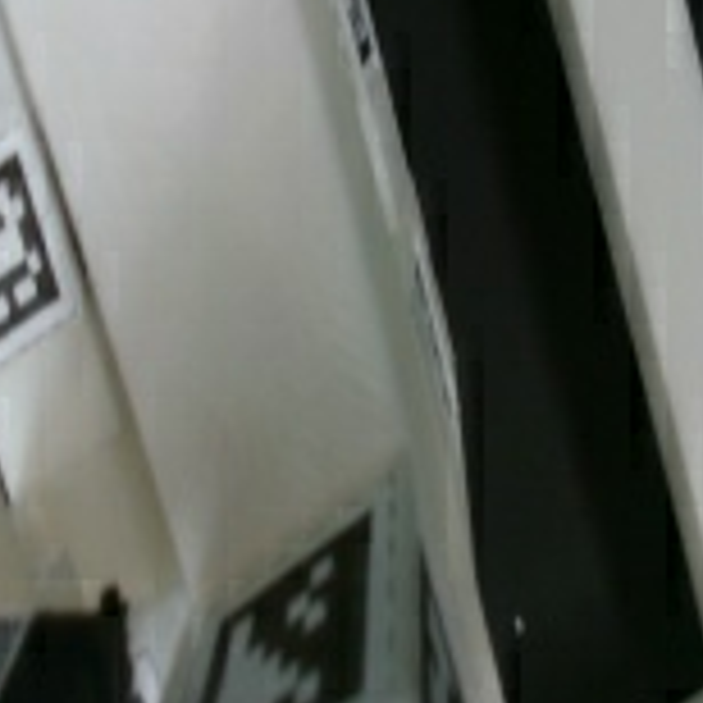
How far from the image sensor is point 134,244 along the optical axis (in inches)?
3.12

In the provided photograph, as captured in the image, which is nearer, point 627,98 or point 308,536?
point 308,536

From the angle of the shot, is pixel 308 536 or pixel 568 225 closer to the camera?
pixel 308 536

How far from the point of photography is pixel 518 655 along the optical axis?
20.1cm

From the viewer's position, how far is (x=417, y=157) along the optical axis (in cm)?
18.0

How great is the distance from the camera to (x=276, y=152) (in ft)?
0.253

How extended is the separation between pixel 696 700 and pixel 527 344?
2.95 inches

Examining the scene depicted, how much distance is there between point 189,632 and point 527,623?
0.136 m

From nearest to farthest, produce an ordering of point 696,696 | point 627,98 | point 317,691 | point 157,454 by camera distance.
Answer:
point 317,691 < point 157,454 < point 627,98 < point 696,696

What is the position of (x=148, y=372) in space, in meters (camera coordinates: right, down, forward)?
(-0.023, 0.001, 0.082)

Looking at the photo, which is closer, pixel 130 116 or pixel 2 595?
pixel 130 116

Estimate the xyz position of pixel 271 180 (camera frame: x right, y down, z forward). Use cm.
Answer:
(-0.9, -1.0, 7.8)

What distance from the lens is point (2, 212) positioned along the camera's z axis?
14.7 cm

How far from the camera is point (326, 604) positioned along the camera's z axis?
7.2 cm

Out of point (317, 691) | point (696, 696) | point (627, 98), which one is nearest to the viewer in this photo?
point (317, 691)

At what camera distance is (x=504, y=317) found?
18.5 centimetres

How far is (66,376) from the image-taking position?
152 mm

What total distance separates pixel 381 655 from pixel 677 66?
11.1 cm

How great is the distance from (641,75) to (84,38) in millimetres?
110

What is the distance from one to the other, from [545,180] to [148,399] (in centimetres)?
12.3

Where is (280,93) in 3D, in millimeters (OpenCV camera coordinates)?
(-7, -15, 76)

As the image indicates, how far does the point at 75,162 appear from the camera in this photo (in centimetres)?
7.8

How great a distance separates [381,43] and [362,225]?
0.337 feet
